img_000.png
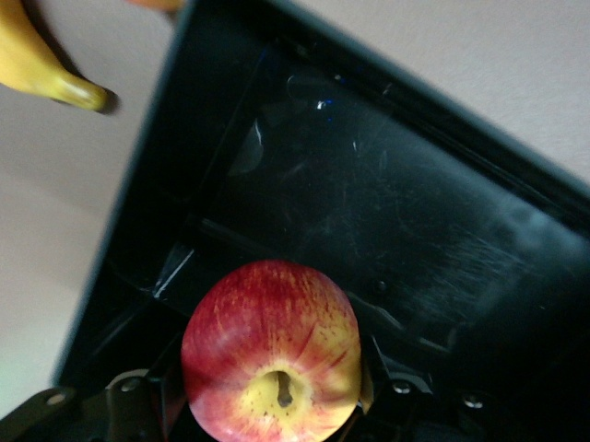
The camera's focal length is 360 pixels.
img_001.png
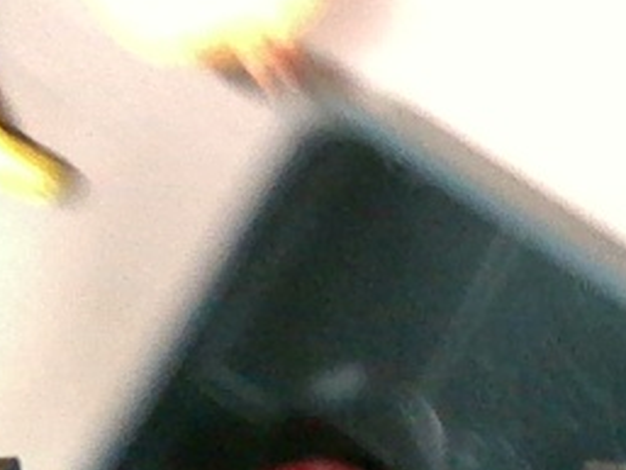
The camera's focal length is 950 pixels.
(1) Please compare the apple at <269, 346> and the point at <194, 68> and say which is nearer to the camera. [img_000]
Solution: That would be the apple at <269, 346>.
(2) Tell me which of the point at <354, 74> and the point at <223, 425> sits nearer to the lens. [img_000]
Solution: The nearer one is the point at <223, 425>.
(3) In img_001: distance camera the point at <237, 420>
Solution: 34.6 centimeters or so.
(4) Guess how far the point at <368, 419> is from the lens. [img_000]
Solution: The depth is 9.1 centimeters.
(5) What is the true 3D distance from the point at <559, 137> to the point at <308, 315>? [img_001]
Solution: Roughly 10.4 centimeters.
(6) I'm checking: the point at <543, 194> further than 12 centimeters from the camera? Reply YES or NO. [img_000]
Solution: YES
